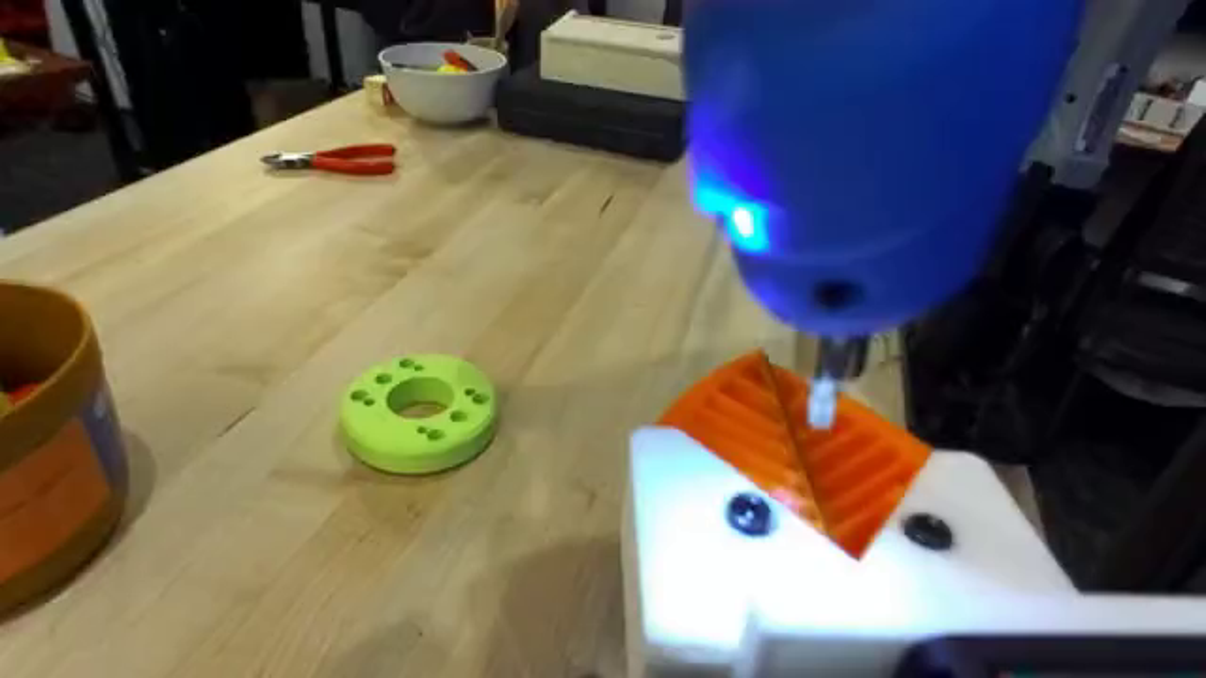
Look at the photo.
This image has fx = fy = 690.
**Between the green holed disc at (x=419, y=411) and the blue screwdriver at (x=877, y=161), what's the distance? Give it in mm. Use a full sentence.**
Measured point to point, the green holed disc and the blue screwdriver are 370 mm apart.

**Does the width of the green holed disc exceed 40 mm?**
yes

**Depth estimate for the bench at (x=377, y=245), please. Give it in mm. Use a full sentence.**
The z-distance from the camera to the bench is 586 mm.

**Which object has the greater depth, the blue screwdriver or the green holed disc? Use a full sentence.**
Seen from the camera, of the blue screwdriver and the green holed disc the further one is the green holed disc.

